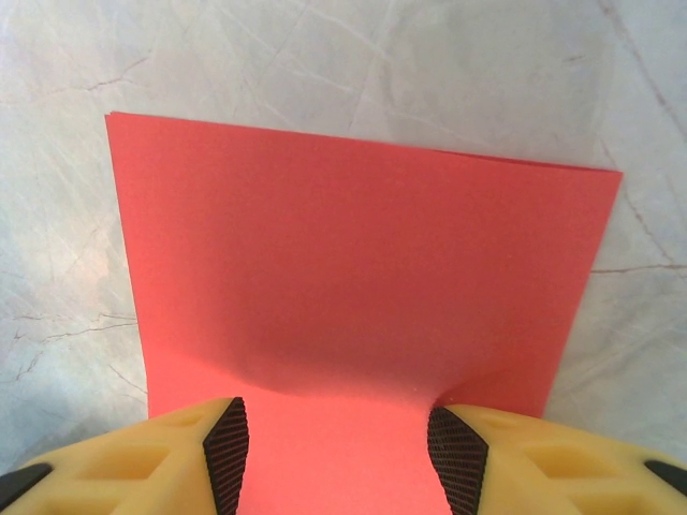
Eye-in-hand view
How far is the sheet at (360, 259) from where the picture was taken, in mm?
80 millimetres
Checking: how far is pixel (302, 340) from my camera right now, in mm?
92 millimetres
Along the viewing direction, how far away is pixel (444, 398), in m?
0.086 metres
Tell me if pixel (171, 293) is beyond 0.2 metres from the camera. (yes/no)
no
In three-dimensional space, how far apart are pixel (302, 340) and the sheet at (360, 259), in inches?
1.0 inches
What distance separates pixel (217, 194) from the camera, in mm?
85 millimetres
